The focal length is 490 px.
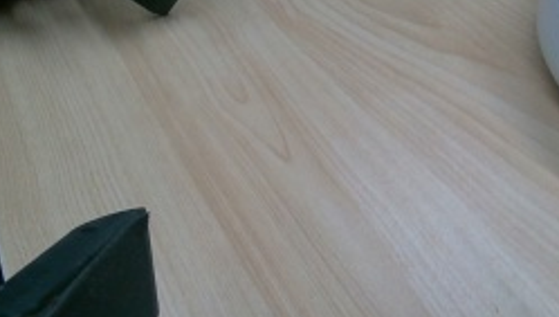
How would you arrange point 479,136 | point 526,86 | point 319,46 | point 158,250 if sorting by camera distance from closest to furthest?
1. point 158,250
2. point 479,136
3. point 526,86
4. point 319,46

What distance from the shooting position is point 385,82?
26.1 centimetres

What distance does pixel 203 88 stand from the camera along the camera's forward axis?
0.271 metres

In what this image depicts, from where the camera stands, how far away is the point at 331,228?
0.656 ft

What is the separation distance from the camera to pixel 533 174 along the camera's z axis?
20.7 cm

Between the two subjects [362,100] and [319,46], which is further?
[319,46]

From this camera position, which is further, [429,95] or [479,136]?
[429,95]

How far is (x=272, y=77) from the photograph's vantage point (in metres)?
0.273

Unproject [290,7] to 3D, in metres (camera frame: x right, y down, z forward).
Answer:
(0.008, -0.096, 0.321)

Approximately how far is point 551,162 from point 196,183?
0.530ft

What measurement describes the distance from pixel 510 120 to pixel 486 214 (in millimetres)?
63

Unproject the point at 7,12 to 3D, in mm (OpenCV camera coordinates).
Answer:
(-176, -95, 345)

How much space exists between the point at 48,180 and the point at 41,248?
1.50 inches

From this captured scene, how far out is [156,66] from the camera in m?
0.289

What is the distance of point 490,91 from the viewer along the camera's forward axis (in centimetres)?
24.8

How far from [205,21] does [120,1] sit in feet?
0.220

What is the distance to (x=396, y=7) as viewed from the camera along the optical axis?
0.311m

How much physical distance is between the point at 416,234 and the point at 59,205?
0.509 feet

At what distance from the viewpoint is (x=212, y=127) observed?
0.819 ft

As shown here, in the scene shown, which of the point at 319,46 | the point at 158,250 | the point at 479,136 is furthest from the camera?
the point at 319,46

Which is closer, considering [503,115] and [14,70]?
[503,115]

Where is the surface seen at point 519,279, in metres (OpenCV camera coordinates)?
(0.091, 0.046, 0.174)

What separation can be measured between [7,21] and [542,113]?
1.071 feet
